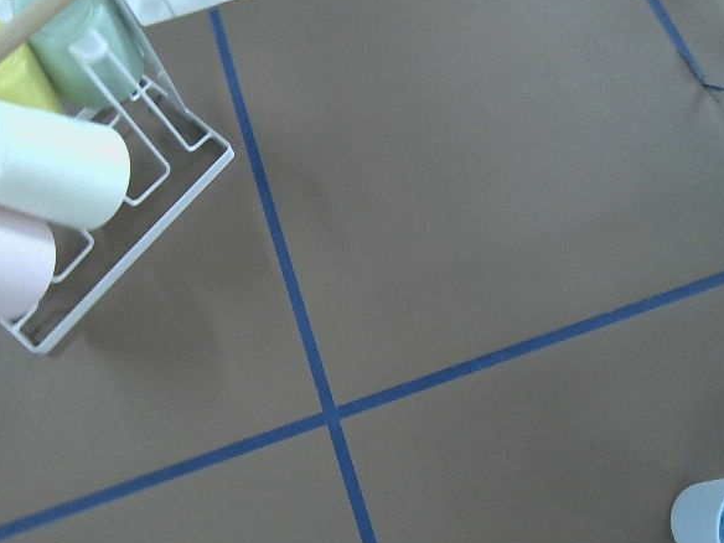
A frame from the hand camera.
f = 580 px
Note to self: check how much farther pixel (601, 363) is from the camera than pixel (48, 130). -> 81mm
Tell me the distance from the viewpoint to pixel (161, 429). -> 448mm
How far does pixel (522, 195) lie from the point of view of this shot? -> 492mm
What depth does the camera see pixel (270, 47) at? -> 545mm
